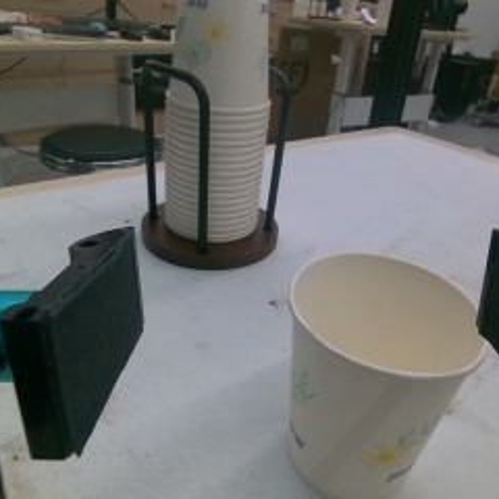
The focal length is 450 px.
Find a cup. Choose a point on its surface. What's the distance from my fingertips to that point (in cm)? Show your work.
Where the fingertips would meet: pixel (312, 274), depth: about 11.2 cm
Cup: pixel (387, 344), depth: about 19.5 cm
Forward = object depth - fingertip depth = 19.5 - 11.2 = 8.3 cm
Right of the fingertips: about 4.1 cm
Down from the fingertips: about 3.5 cm
Straight-line distance = sqrt(forward^2 + right^2 + down^2) = sqrt(8.3^2 + 4.1^2 + 3.5^2) = 9.9 cm
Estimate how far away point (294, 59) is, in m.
2.601
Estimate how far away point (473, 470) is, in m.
0.196
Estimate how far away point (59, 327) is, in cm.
6.6
